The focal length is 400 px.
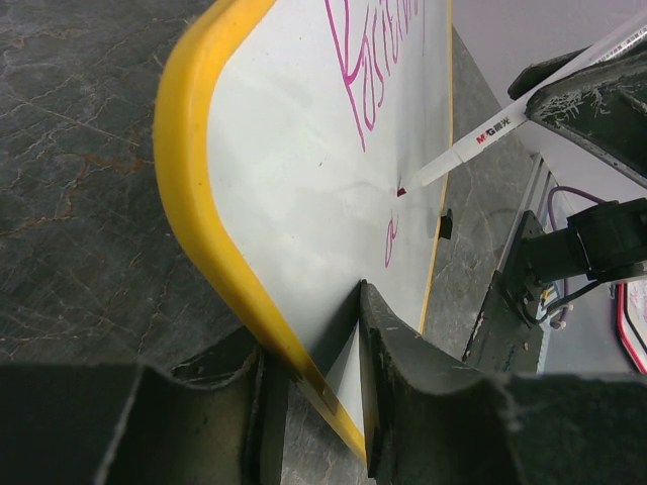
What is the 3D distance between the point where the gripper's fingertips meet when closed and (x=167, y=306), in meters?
0.110

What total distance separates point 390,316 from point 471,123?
0.538 metres

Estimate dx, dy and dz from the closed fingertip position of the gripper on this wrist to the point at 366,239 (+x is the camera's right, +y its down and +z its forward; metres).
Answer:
(0.016, -0.021, 0.001)

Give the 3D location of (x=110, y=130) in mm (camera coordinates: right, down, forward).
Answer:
(-125, -64, 225)

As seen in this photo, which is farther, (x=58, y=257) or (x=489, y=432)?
(x=58, y=257)

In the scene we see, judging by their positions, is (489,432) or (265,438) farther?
(265,438)

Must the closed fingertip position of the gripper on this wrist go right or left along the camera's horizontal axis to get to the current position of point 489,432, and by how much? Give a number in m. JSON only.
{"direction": "right", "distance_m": 0.018}

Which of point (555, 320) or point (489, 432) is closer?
point (489, 432)

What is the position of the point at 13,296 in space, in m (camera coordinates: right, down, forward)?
(-0.140, 0.024, 0.174)

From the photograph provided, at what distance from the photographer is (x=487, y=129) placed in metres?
0.173

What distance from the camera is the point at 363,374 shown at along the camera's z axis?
0.117 m

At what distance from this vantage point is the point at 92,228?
203 mm

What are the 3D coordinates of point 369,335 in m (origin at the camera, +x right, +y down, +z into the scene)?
(0.010, 0.024, 0.103)

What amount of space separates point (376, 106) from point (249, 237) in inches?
3.78

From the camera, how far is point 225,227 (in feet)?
0.218

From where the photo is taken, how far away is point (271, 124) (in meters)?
0.079

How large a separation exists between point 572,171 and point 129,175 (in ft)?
2.537

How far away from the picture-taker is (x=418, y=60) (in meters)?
0.220

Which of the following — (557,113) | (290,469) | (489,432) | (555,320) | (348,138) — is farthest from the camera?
(555,320)

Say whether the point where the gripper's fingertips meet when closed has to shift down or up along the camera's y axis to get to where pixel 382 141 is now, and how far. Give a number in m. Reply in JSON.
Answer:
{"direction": "up", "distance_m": 0.061}

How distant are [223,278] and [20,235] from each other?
16.9cm

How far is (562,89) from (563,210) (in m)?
0.691

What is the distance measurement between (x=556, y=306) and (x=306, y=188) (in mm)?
555

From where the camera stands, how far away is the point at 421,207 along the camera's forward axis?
27.2cm

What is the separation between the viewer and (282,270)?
0.088 m

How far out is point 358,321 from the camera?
149 millimetres

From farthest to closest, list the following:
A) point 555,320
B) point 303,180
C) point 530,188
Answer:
point 530,188 > point 555,320 > point 303,180
